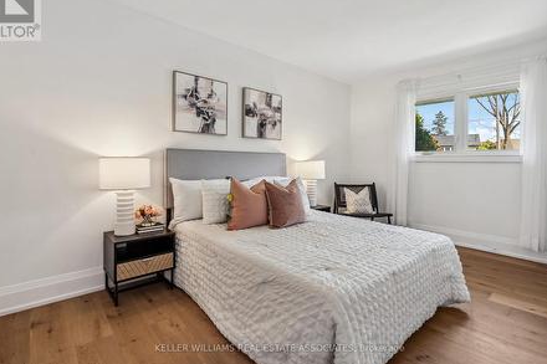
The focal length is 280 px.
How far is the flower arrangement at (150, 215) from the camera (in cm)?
236.1
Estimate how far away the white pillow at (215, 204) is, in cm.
244.3
